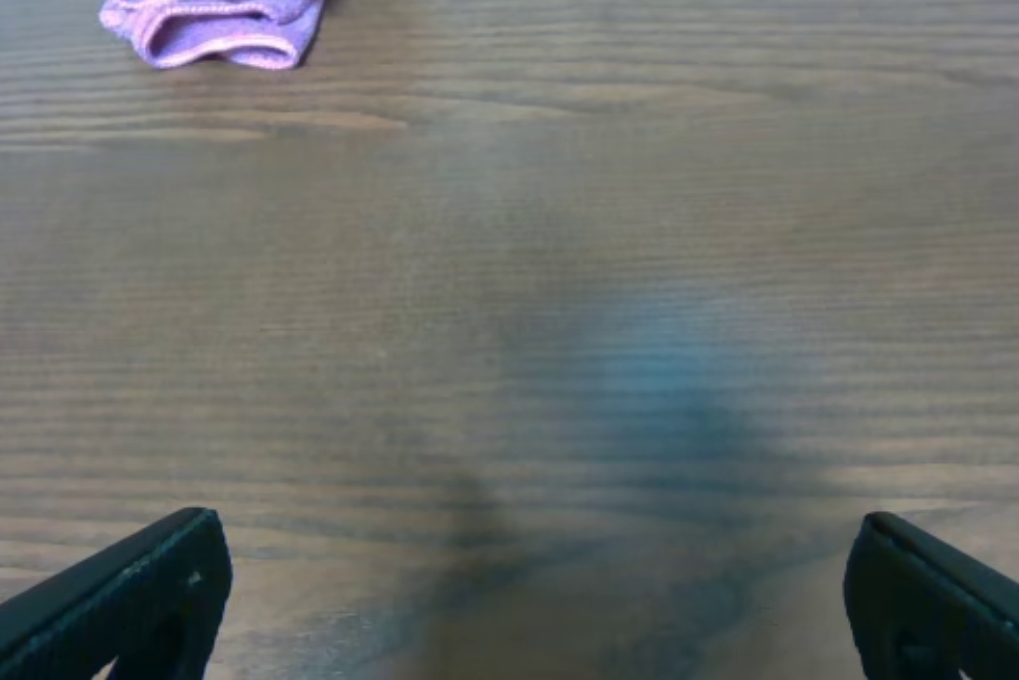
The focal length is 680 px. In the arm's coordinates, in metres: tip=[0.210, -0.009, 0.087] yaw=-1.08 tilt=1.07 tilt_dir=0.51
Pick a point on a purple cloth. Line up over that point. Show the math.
Purple cloth: at (186, 21)
Going straight down, the gripper lands at: (541, 653)
Error right in the image ~ -0.167 m
Error up in the image ~ 0.263 m
Image right, in the arm's axes = (cos(yaw), sin(yaw)) = (cos(-1.08), sin(-1.08)) = (0.471, -0.882)
Image up, in the arm's axes = (-sin(yaw), cos(yaw)) = (0.882, 0.471)
Move = error right * image right + error up * image up = -0.167 * (0.471, -0.882) + 0.263 * (0.882, 0.471) = (0.153, 0.271) m
New position = tip + move = (0.210, -0.009) + (0.153, 0.271) = (0.363, 0.262) m
Distance to move = sqrt(0.153**2 + 0.271**2) = 0.311 m
Already lined up (within 0.02 m)? 0.311 >= 0.02, so no
